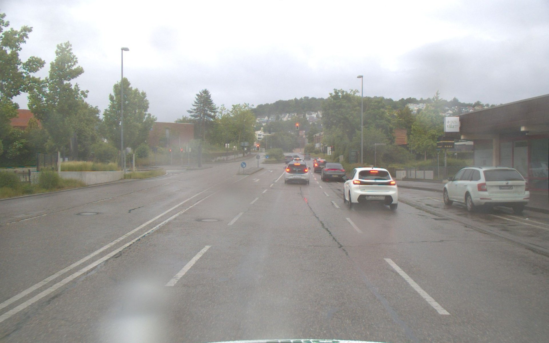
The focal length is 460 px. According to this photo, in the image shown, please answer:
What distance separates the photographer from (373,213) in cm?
1428

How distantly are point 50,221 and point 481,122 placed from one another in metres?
20.8

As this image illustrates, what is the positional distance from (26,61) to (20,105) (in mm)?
1825

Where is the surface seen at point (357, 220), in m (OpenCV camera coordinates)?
(2.18, 1.37, 12.84)

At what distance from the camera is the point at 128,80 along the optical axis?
38.2 metres

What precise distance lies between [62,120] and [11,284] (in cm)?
2057

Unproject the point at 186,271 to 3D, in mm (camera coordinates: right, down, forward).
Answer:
(-1312, 1396, 6546)

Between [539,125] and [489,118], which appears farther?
[489,118]

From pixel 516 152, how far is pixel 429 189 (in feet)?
15.8

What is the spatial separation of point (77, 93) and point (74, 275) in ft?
70.5

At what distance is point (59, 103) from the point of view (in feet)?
82.0

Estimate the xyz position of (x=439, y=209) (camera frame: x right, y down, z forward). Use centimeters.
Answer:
(548, 134, 1576)

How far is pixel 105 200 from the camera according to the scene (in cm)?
1731

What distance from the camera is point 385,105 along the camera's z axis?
196 ft

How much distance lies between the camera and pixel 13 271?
20.9 feet

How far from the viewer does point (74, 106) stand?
25.1 meters

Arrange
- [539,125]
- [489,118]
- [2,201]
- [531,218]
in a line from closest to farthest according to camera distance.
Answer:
[531,218] → [2,201] → [539,125] → [489,118]

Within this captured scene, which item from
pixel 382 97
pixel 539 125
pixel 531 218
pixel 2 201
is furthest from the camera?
pixel 382 97

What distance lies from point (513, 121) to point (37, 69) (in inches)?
841

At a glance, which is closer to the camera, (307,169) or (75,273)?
(75,273)

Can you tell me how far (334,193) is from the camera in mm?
22871

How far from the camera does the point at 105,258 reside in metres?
7.44
